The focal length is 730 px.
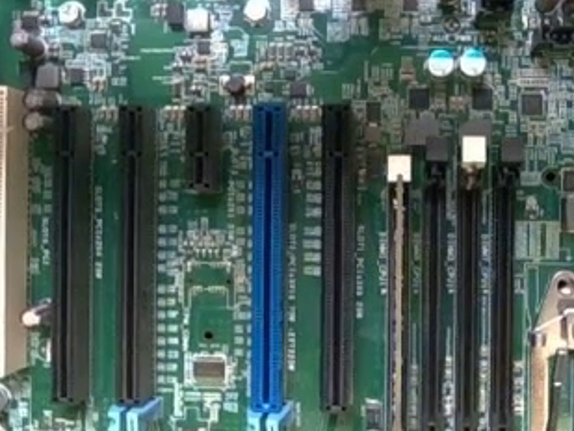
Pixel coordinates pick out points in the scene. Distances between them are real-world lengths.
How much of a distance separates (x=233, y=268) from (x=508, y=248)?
8.3cm

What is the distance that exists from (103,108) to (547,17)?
0.138 metres

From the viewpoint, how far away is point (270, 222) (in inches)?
8.54

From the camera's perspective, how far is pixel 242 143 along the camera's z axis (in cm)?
22.5

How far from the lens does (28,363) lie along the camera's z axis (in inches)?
9.23

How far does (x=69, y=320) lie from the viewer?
0.734 feet

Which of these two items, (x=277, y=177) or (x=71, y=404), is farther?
(x=71, y=404)

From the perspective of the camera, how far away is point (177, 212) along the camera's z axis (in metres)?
0.228

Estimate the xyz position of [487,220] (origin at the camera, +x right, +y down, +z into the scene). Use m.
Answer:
(0.060, 0.001, 0.214)

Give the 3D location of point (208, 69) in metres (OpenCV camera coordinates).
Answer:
(-0.024, -0.045, 0.227)

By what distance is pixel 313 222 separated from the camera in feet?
0.730

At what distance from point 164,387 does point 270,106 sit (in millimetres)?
92

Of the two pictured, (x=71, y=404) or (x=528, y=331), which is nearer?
(x=528, y=331)

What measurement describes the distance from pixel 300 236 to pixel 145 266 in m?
0.048

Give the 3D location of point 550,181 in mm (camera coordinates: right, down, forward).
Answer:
(78, -10, 212)

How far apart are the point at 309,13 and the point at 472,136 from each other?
64 mm

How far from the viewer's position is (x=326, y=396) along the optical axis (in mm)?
214

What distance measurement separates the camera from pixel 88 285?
23.1 centimetres

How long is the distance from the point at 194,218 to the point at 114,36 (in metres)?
0.062

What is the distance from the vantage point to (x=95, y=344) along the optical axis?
9.09 inches
